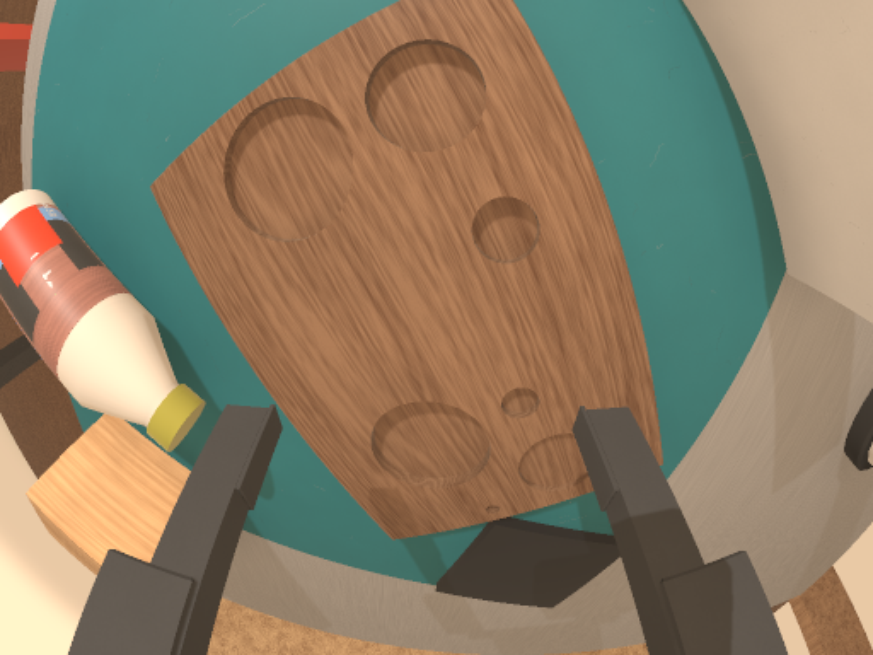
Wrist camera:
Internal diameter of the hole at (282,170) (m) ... 0.050
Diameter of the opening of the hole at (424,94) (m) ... 0.037
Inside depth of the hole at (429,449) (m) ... 0.007
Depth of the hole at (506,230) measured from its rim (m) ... 0.005
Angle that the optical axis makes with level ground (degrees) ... 65
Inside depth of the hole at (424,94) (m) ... 0.005
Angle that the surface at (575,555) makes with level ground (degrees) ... 0
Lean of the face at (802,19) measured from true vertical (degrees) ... 0
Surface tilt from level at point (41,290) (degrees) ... 46
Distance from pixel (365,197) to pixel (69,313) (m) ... 0.133
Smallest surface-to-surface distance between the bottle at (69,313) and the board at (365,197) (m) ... 0.030
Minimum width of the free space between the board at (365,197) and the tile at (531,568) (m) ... 0.005
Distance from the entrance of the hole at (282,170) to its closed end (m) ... 0.005
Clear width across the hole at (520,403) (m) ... 0.015
